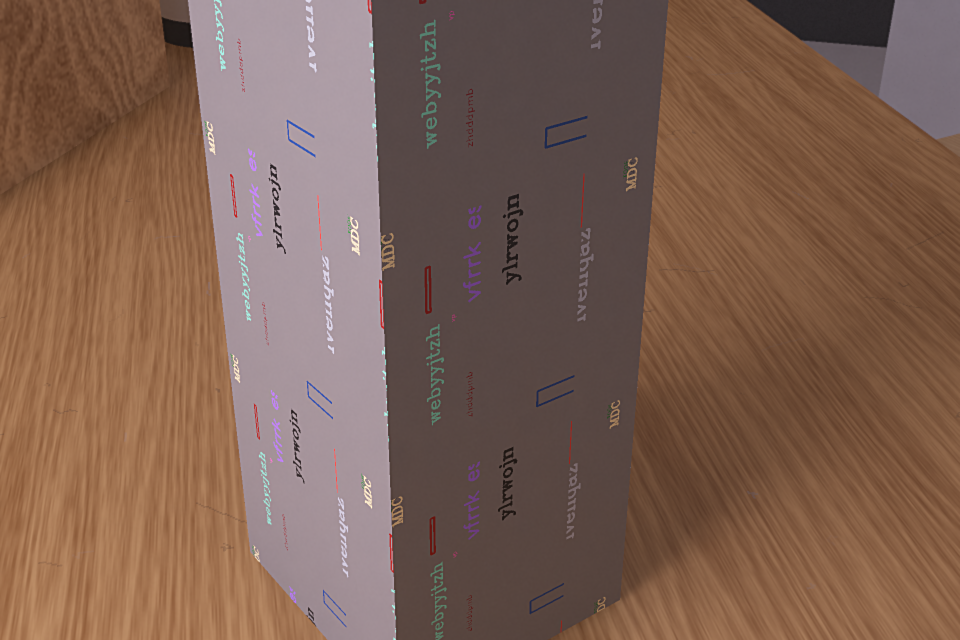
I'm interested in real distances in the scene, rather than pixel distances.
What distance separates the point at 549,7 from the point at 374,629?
146 mm

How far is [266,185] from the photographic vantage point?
26.4 centimetres

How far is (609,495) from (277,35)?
13.8 cm

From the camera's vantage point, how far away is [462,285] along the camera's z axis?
0.813ft

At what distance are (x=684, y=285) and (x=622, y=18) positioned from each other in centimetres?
24.6

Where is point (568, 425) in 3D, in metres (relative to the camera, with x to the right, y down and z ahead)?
(0.020, 0.024, 0.286)

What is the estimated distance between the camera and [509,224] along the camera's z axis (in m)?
0.25

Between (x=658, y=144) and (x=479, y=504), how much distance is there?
35.9 cm

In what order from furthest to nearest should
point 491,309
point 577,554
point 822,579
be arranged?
point 822,579 > point 577,554 > point 491,309

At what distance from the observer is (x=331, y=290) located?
254mm

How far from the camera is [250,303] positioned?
291 millimetres

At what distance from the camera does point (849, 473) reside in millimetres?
379

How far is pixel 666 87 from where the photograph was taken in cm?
67.4

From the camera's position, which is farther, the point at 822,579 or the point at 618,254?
the point at 822,579

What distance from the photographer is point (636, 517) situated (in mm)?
360

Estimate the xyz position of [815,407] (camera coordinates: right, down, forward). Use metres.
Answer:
(0.110, 0.029, 0.409)

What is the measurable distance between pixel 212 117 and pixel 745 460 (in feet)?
0.65

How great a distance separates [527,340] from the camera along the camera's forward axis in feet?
0.87

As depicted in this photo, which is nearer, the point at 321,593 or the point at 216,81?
the point at 216,81

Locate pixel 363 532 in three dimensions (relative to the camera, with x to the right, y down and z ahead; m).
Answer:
(-0.026, 0.047, 0.278)

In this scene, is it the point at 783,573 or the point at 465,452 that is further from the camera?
the point at 783,573

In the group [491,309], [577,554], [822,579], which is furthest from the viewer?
[822,579]

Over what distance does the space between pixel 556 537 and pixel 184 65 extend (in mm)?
481
